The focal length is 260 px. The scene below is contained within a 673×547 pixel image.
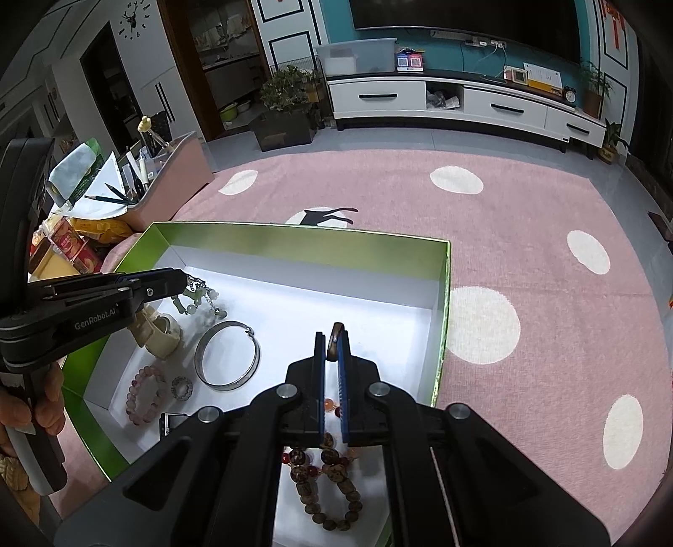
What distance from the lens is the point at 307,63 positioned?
1415 mm

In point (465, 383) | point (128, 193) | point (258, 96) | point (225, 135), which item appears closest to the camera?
point (465, 383)

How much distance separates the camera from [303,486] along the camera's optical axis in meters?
0.114

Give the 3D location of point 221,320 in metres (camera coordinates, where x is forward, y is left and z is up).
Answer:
(0.216, 0.100, -0.043)

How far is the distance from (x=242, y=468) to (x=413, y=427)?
0.152 feet

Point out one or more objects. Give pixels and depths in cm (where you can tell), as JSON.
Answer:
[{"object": "jade bead chain", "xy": [200, 297]}, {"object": "dark strap", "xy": [335, 338]}, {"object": "cream watch", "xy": [161, 332], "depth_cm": 17.4}, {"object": "brown bead bracelets", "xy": [332, 492]}]

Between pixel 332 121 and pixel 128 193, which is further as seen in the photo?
pixel 332 121

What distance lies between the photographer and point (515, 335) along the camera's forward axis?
159 mm

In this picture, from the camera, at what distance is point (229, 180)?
396 millimetres

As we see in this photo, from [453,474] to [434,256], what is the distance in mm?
118

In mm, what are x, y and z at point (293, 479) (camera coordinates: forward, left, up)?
(116, 23, -122)

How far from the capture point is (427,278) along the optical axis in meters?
0.160

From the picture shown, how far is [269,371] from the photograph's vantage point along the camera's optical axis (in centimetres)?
17.9

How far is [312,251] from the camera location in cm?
17.7

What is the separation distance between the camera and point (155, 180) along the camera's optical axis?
31.4 cm

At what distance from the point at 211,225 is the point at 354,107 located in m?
1.595

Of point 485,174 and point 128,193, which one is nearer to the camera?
point 485,174

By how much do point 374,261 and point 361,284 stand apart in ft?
0.094
